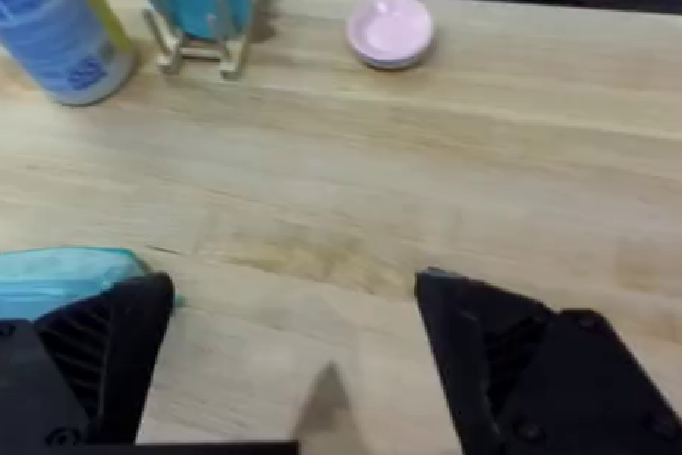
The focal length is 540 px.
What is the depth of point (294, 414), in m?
0.408
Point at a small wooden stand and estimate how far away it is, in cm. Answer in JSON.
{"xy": [178, 46], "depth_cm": 54.5}
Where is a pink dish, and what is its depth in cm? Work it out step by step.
Pixel: (390, 25)
Edges: (346, 30), (431, 30)
Apparent size = 431 - 346 = 85 px
Physical size ~ 7.9 cm
Distance from the camera = focal length * physical size / apparent size = 540 * 7.9 / 85 = 50.2 cm
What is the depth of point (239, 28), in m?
0.523
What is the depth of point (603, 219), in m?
0.424
